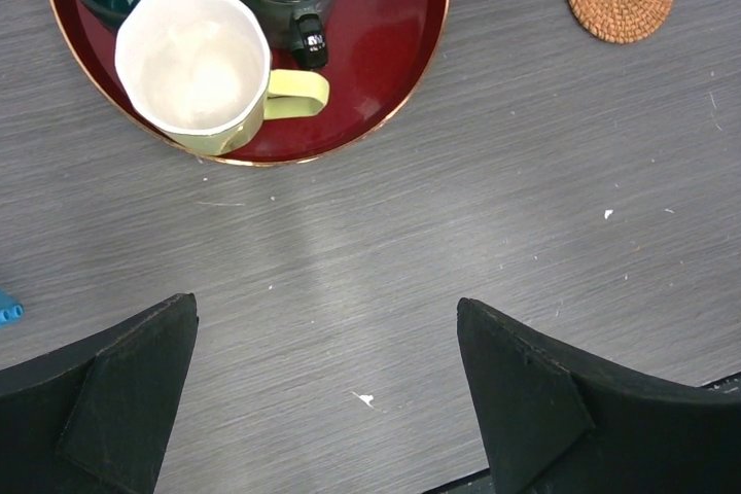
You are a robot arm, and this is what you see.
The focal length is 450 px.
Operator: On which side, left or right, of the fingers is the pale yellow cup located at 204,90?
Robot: Left.
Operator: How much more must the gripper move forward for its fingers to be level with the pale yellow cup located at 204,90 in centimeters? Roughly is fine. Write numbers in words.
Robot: Seventeen centimetres.
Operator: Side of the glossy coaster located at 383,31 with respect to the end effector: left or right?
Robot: Right.
